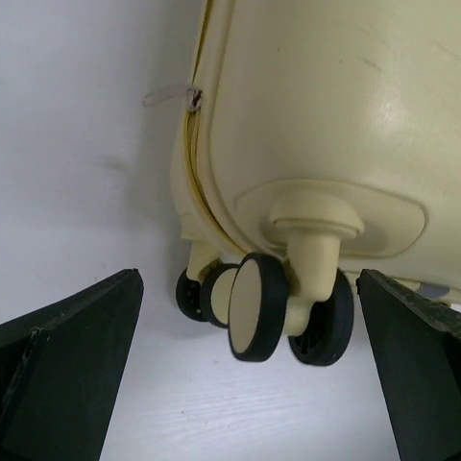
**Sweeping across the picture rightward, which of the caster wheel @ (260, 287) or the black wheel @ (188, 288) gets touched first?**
The black wheel.

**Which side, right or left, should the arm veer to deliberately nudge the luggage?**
Right.

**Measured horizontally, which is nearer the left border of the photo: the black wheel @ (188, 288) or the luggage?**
The black wheel.

